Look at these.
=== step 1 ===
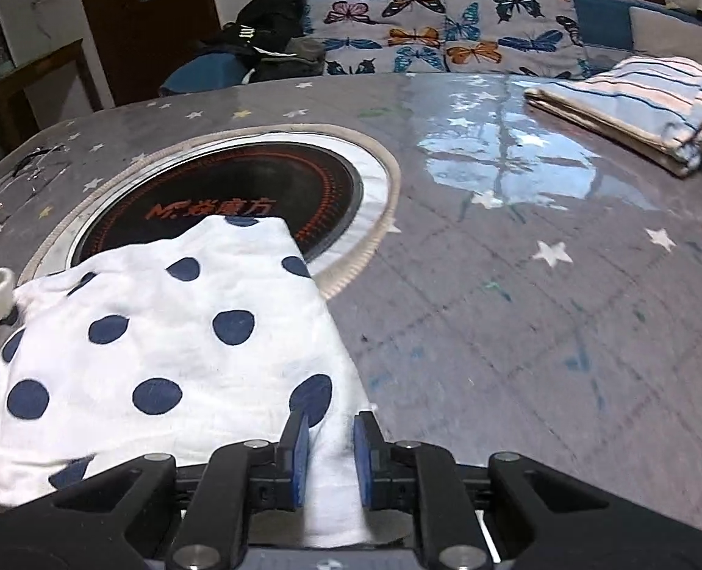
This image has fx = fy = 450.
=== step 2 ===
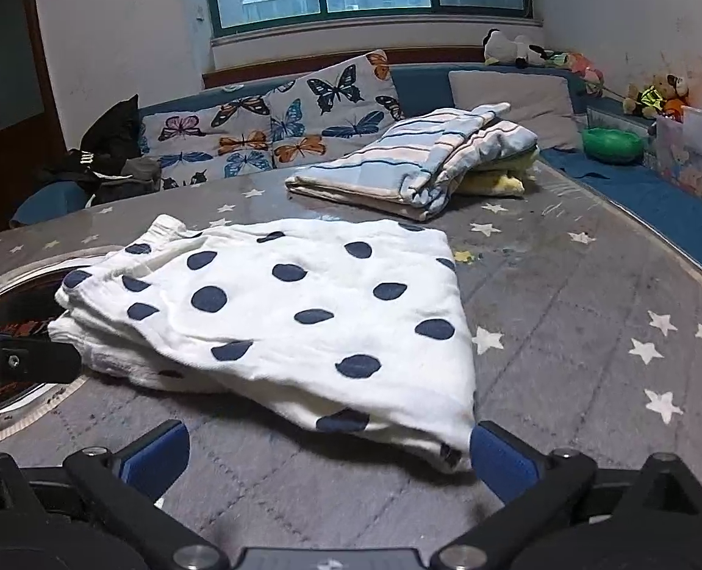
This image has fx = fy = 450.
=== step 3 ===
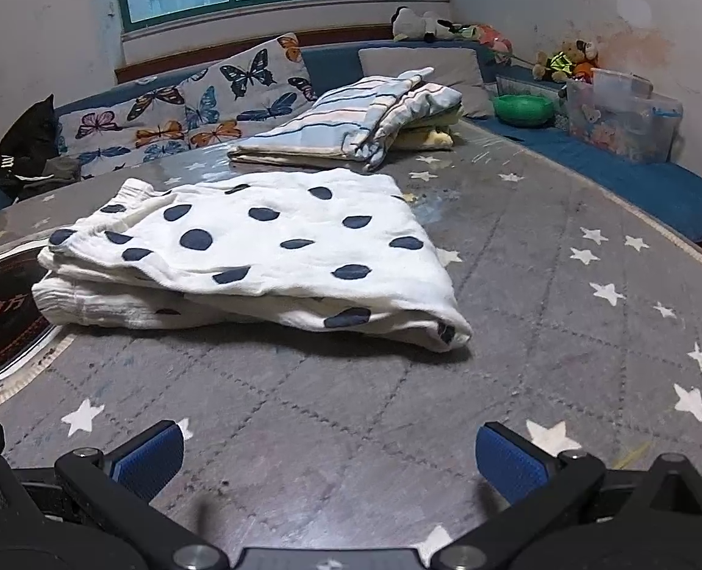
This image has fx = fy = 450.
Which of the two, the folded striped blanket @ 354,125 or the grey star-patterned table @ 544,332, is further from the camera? folded striped blanket
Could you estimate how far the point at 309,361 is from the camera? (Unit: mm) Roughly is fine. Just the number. 230
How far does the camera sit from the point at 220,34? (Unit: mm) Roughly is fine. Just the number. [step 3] 2304
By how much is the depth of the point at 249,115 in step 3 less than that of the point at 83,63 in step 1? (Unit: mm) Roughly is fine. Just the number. 504
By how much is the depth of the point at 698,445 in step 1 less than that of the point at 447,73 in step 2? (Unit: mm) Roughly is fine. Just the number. 1766
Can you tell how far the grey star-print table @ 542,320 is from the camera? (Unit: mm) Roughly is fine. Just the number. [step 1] 214
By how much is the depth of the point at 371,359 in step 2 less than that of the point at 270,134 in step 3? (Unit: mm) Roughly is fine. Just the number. 330
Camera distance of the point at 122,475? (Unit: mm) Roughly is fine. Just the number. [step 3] 86
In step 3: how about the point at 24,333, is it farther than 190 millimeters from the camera yes
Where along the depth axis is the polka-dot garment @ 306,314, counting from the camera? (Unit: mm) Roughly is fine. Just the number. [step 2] 248
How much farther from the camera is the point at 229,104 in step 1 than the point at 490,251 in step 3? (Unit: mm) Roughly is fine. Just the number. 235
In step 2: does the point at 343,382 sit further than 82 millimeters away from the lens yes
